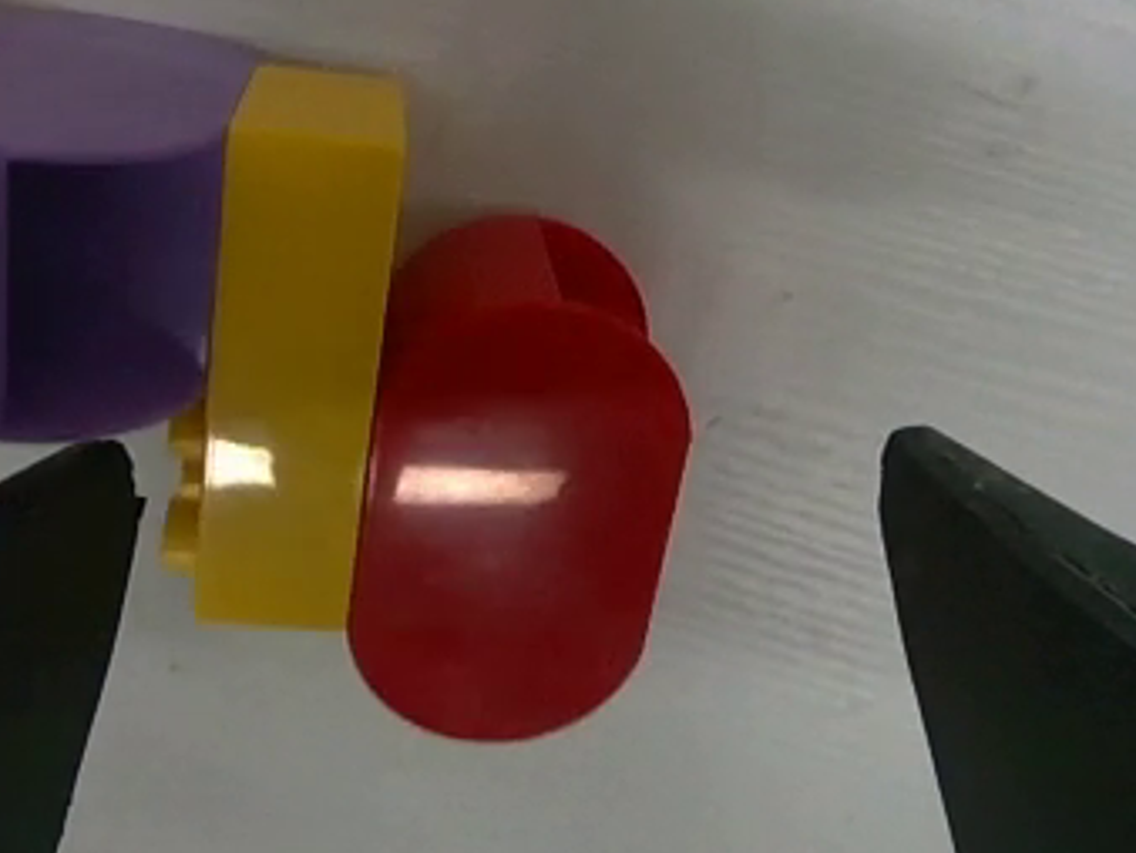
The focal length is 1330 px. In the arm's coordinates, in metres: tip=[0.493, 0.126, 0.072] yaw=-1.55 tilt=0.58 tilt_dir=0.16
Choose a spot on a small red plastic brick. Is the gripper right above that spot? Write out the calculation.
Small red plastic brick: pixel (532, 431)
Going straight down, the gripper lands at: (505, 460)
Error right in the image ≈ 0.003 m
Error up in the image ≈ 0.003 m
Image right, in the arm's axes = (cos(yaw), sin(yaw)) = (cos(-1.55), sin(-1.55)) = (0.021, -1.000)
Image up, in the arm's axes = (-sin(yaw), cos(yaw)) = (1.000, 0.021)
Move = error right * image right + error up * image up = 0.003 * (0.021, -1.000) + 0.003 * (1.000, 0.021) = (0.003, -0.003) m
Target = tip + move = (0.493, 0.126) + (0.003, -0.003) = (0.496, 0.123) m
Distance to move = sqrt(0.003^2 + (-0.003)^2) = 0.004 m
Lined up (within 0.02 m)? 0.004 < 0.02, so yes
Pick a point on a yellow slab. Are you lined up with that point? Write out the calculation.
Yellow slab: pixel (270, 451)
Going straight down, the gripper lands at: (505, 460)
Error right in the image ≈ -0.026 m
Error up in the image ≈ 0.003 m
Image right, in the arm's axes = (cos(yaw), sin(yaw)) = (cos(-1.55), sin(-1.55)) = (0.021, -1.000)
Image up, in the arm's axes = (-sin(yaw), cos(yaw)) = (1.000, 0.021)
Move = error right * image right + error up * image up = -0.026 * (0.021, -1.000) + 0.003 * (1.000, 0.021) = (0.002, 0.026) m
Target = tip + move = (0.493, 0.126) + (0.002, 0.026) = (0.495, 0.152) m
Distance to move = sqrt(0.002^2 + 0.026^2) = 0.026 m
Lined up (within 0.02 m)? 0.026 >= 0.02, so no
